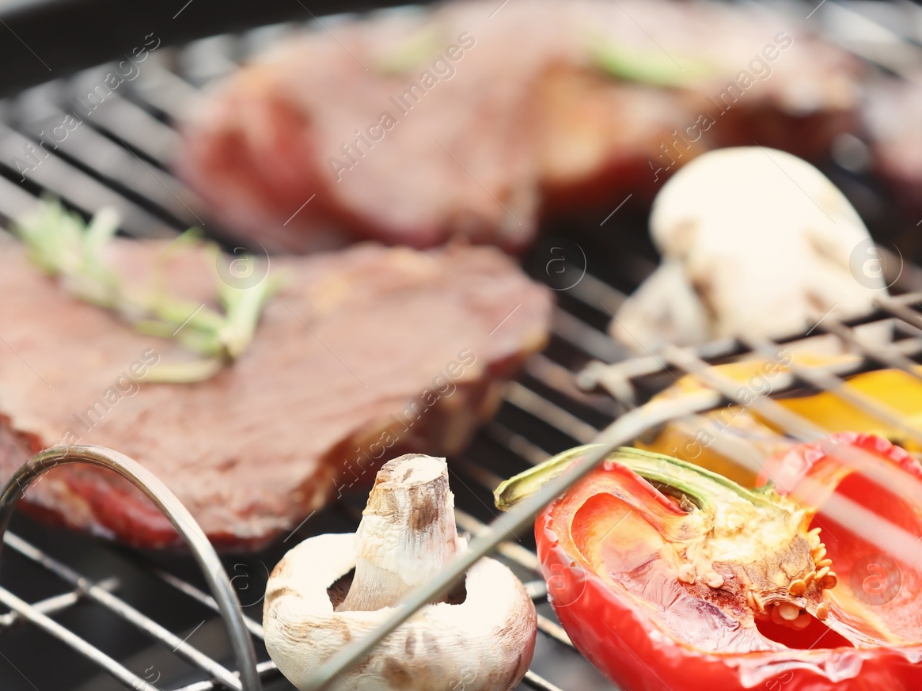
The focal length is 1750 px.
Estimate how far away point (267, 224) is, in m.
0.55
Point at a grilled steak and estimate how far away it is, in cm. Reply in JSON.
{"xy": [247, 418], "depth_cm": 44.0}
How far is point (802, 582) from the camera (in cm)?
34.5
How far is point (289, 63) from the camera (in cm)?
54.2
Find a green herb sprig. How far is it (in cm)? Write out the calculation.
Pixel: (152, 306)
Endpoints: (20, 221), (248, 344)
Apparent size = sqrt((248 - 20)^2 + (344 - 221)^2) = 259 px
True size: about 6.9 cm
Depth = focal length * true size / apparent size = 1750 * 6.9 / 259 = 46.6 cm
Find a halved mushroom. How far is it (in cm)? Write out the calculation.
Pixel: (751, 253)
Endpoints: (616, 312), (863, 223)
Apparent size = sqrt((863 - 616)^2 + (312 - 223)^2) = 263 px
True size: about 6.9 cm
Depth = focal length * true size / apparent size = 1750 * 6.9 / 263 = 45.9 cm
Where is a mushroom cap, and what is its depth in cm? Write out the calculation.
Pixel: (409, 656)
Endpoints: (265, 616), (531, 661)
Apparent size = sqrt((531 - 265)^2 + (661 - 616)^2) = 270 px
True size: about 5.2 cm
Depth = focal length * true size / apparent size = 1750 * 5.2 / 270 = 33.7 cm
